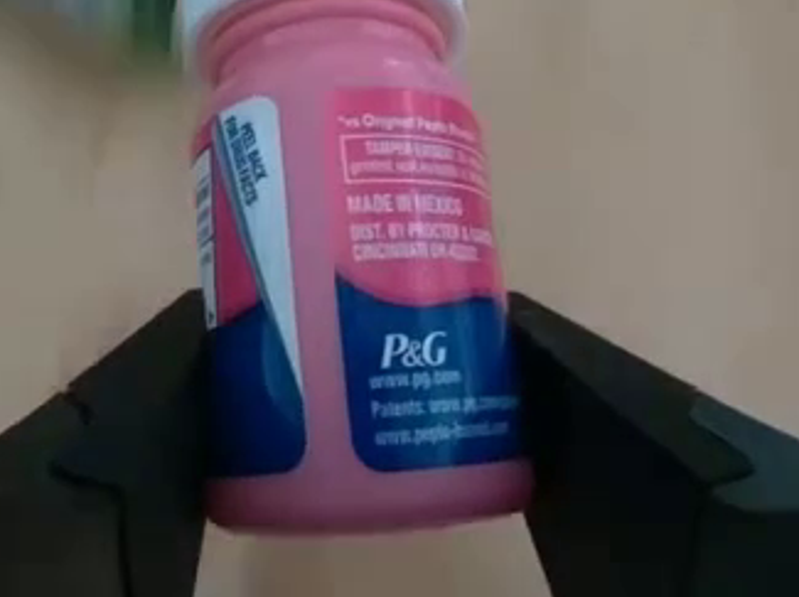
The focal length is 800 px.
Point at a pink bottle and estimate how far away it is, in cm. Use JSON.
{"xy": [347, 249], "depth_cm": 8.2}
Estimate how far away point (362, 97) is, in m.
0.09
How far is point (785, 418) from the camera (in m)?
0.16
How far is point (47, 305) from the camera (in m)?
0.18
